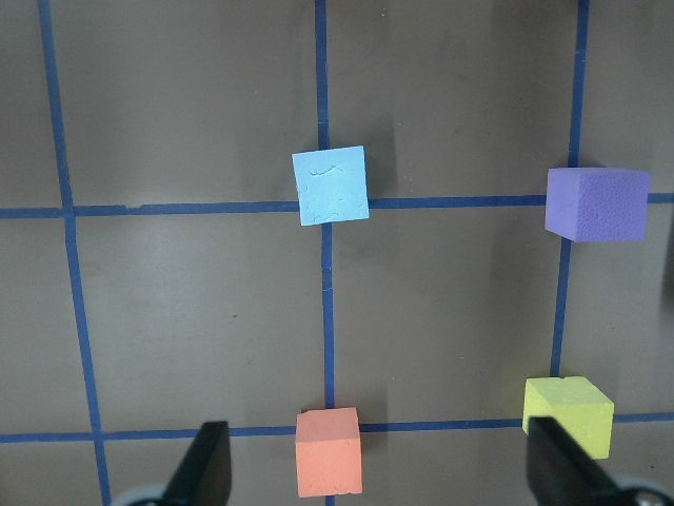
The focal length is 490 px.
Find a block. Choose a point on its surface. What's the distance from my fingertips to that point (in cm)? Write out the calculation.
Where the fingertips would meet: at (375, 429), depth: about 16.0 cm
Block: at (329, 432), depth: about 46.8 cm
Ahead = object depth - fingertip depth = 46.8 - 16.0 = 30.8 cm
Right of the fingertips: about -2.1 cm
Down from the fingertips: about 11.4 cm
Distance = sqrt(ahead^2 + right^2 + down^2) = sqrt(30.8^2 + (-2.1)^2 + 11.4^2) = 32.9 cm
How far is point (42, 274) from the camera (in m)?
0.47
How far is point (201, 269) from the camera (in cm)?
47.7
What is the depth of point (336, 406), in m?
0.51
